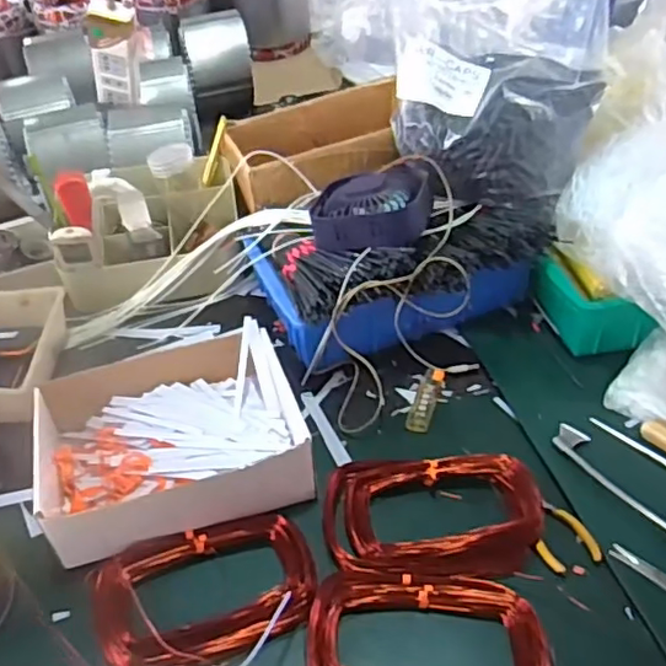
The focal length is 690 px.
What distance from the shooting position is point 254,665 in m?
0.514

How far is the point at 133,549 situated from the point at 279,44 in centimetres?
115.4

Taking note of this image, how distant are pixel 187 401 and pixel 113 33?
0.512 m

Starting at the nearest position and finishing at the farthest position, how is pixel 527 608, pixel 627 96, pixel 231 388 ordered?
pixel 527 608 → pixel 231 388 → pixel 627 96

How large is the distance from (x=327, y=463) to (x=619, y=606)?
0.275 m

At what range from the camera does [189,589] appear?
569mm

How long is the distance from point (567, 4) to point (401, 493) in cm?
51.4

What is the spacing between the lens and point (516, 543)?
59.3 centimetres

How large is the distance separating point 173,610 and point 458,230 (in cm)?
47.4

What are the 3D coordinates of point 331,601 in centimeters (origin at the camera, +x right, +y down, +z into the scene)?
(-0.2, 21.6, 54.5)

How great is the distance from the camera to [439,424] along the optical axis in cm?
71.0

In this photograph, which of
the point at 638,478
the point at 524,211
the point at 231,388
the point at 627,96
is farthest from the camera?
the point at 627,96

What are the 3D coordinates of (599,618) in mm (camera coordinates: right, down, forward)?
(208, 225, 551)

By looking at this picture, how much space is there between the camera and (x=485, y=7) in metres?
0.779

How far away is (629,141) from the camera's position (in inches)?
30.02

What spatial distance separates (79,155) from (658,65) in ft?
2.434

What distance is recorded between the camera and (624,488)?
62.5 cm

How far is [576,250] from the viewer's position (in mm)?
751

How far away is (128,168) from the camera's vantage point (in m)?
0.909

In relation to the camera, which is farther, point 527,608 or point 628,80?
point 628,80

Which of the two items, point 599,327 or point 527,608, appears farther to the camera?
point 599,327

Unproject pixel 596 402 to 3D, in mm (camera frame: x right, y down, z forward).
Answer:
(262, 71, 710)

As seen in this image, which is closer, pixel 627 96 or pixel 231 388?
pixel 231 388
